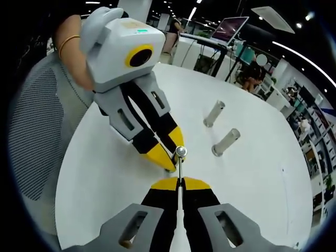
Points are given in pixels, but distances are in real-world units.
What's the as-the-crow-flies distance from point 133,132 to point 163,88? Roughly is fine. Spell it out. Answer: Twenty-three centimetres.
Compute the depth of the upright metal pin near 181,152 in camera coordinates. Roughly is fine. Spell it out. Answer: Twelve centimetres.
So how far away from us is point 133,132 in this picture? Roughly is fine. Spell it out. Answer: Eleven centimetres.
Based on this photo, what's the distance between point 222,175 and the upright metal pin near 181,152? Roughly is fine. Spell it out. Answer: Twelve centimetres.
